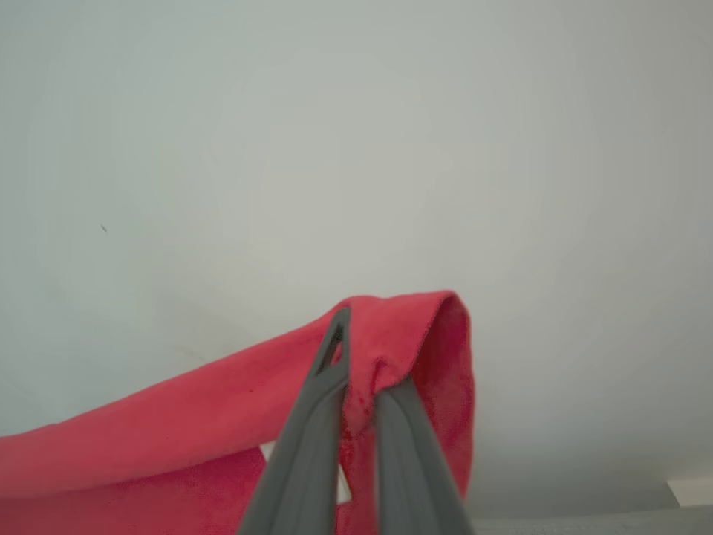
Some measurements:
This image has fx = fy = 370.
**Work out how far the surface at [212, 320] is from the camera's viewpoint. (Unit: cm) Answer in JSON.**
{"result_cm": 40.8}

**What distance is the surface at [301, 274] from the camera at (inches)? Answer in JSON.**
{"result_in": 14.1}

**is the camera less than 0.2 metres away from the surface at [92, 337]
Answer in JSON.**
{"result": false}

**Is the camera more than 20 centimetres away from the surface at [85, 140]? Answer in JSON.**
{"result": true}

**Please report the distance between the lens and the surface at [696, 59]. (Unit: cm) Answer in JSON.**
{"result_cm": 22.3}

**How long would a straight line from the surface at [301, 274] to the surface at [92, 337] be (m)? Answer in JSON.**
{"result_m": 0.313}

